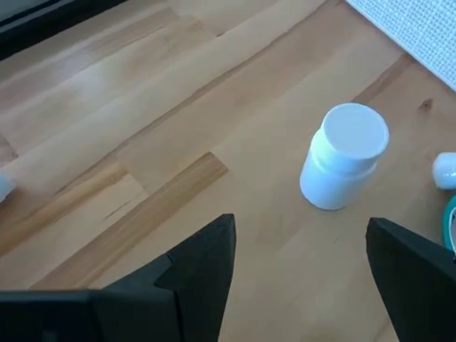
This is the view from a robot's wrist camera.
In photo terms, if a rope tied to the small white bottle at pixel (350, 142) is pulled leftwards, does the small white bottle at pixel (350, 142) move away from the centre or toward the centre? Toward the centre.
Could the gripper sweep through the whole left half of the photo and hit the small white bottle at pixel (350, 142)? No.
